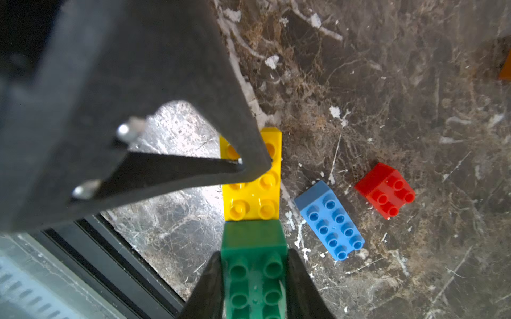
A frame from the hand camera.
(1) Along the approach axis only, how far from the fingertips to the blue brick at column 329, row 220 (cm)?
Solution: 5.3 centimetres.
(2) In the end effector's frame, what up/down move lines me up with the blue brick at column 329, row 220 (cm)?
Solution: 2.5 centimetres down.
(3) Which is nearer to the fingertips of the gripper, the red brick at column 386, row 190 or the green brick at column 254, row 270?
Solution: The green brick.
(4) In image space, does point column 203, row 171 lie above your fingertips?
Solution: Yes.
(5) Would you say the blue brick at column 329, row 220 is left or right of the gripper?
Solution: Right.
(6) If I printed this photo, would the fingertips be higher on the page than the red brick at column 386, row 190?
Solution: No.
